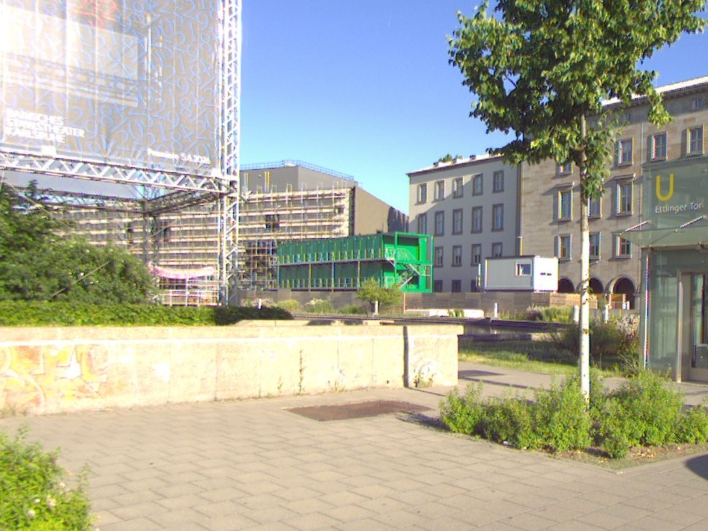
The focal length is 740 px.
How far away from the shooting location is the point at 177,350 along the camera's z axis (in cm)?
944

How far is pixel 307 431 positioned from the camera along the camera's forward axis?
24.8 ft

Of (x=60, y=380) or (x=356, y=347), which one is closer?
(x=60, y=380)

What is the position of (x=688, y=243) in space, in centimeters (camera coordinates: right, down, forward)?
(645, -42, 1375)

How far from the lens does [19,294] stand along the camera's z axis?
15978 millimetres

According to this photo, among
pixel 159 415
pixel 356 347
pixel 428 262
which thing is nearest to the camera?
pixel 159 415

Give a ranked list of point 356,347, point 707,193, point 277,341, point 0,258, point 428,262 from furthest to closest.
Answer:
1. point 428,262
2. point 0,258
3. point 707,193
4. point 356,347
5. point 277,341

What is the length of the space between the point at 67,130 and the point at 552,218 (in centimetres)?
6395

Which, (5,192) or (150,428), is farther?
(5,192)

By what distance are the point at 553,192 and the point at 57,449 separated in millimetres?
71602

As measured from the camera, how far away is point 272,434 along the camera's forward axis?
7.37 meters

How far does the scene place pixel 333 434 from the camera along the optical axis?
7405 mm

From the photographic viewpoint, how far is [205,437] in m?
7.19

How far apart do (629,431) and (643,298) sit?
841 centimetres

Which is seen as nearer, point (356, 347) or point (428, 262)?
point (356, 347)

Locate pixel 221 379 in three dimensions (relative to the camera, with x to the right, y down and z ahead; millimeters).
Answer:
(-1660, 1412, 9744)

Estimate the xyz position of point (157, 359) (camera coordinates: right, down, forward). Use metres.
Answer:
(-2.32, 1.11, 9.29)

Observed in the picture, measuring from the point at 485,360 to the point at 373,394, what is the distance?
7.18 metres

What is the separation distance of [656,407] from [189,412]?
202 inches

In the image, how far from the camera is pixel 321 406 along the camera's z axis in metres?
9.18

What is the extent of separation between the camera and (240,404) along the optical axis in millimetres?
9224

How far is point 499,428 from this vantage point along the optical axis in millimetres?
7368

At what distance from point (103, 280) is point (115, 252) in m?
0.64
